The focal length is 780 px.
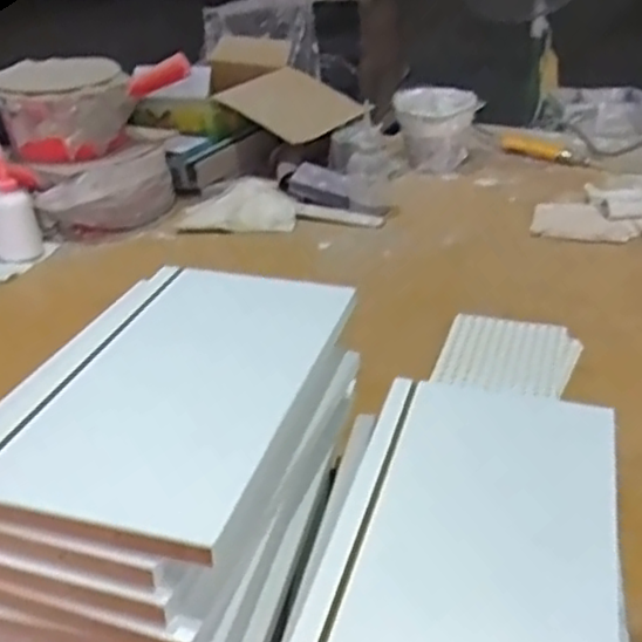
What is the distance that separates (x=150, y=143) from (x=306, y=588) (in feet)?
3.266

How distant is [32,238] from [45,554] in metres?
0.852

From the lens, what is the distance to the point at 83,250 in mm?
1109

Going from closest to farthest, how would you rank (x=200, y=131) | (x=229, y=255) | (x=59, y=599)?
(x=59, y=599), (x=229, y=255), (x=200, y=131)

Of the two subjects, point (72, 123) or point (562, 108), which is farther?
point (562, 108)

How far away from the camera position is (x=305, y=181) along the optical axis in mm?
1236

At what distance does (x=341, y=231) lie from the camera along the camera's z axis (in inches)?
44.84

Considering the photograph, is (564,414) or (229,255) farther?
(229,255)

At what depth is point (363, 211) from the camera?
1191 millimetres

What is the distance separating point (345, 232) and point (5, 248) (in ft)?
1.592

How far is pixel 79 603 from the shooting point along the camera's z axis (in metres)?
0.343

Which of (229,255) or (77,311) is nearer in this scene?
(77,311)

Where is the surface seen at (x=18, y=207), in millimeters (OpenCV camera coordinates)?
(-426, -159, 1095)

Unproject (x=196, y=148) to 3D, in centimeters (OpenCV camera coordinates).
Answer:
(-20.7, -28.7, 129.5)

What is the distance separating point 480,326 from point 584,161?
21.93 inches

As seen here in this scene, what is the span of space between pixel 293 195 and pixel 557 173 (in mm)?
433

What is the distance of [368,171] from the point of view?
45.84 inches

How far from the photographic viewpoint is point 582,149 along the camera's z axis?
134.7cm

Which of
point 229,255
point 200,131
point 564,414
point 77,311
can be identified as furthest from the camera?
point 200,131

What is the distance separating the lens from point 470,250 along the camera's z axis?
1.082 metres

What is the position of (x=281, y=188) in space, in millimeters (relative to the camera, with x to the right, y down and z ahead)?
(-62, -211, 1240)

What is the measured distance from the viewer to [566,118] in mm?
1480

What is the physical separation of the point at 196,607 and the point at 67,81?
1085 millimetres
